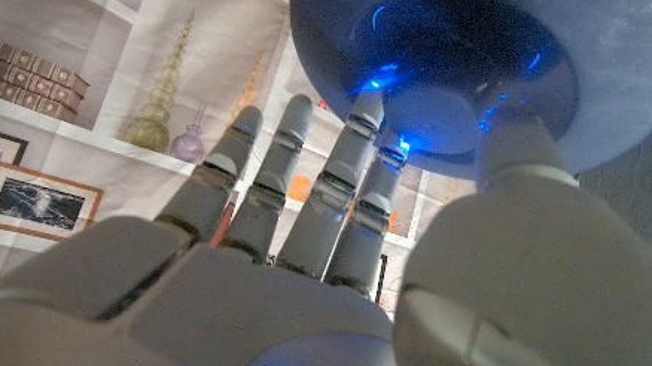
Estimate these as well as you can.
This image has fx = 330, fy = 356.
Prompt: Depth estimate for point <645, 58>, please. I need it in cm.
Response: 10.0 centimetres

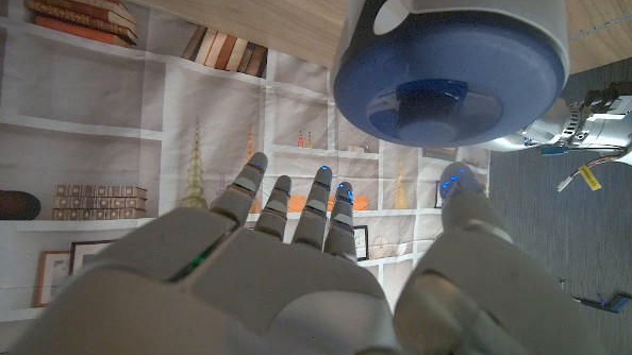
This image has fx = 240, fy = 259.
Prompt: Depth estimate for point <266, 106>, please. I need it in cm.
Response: 61.3 centimetres

